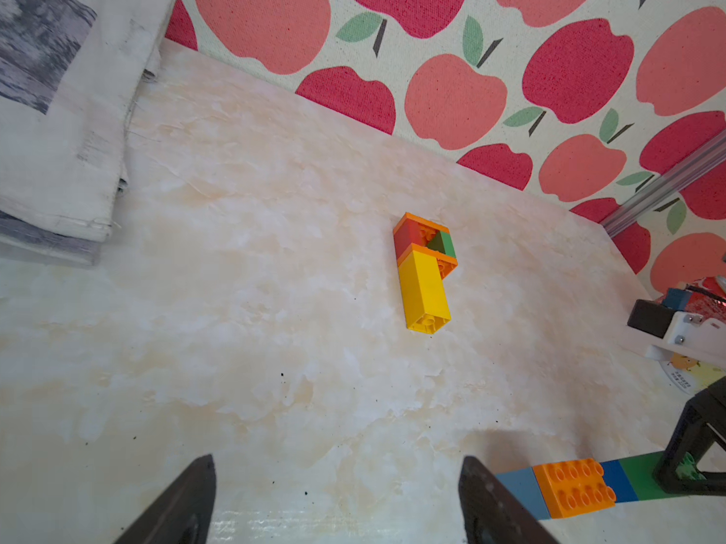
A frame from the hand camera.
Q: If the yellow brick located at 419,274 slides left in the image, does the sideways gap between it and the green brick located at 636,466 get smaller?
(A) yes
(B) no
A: B
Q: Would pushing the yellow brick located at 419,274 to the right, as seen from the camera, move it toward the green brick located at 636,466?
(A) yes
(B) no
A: A
